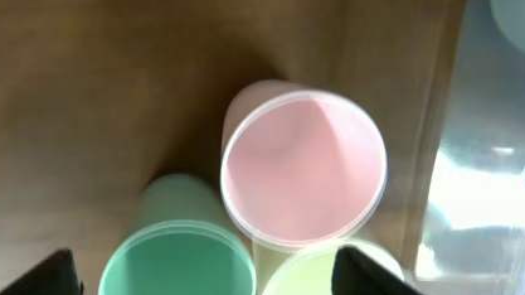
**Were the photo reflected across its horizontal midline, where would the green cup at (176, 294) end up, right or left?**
Left.

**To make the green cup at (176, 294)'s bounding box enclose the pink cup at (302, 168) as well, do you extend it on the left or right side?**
Right.

